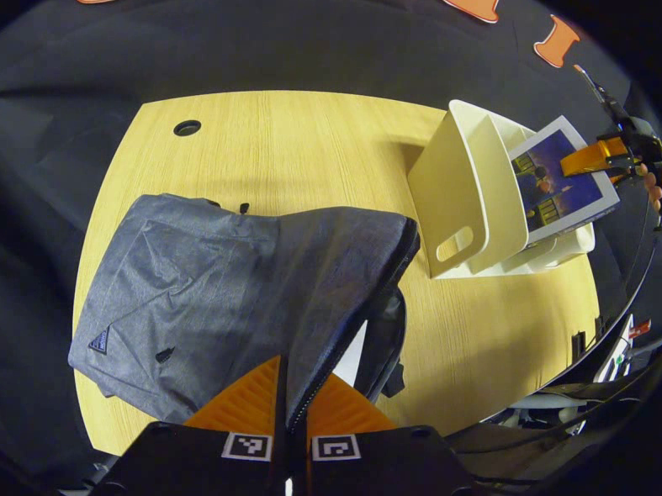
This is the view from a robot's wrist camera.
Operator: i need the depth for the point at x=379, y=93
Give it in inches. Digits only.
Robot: 22.8
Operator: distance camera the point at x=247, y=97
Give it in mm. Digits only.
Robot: 497
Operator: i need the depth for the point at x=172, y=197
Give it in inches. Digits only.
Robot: 12.9
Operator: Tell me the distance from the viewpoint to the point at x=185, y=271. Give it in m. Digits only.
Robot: 0.288
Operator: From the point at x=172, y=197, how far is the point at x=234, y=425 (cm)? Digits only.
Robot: 35.5
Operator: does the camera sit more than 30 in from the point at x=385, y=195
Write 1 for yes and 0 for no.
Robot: 0
